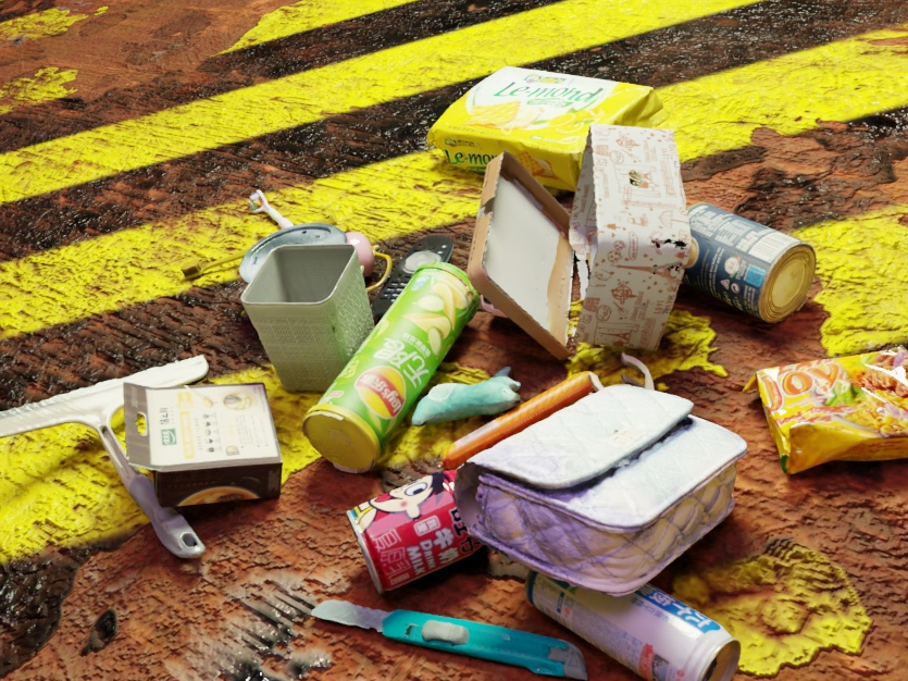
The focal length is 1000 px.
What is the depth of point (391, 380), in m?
0.854
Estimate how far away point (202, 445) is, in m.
0.830
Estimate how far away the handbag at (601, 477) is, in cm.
68.7
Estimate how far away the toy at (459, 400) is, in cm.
85.8
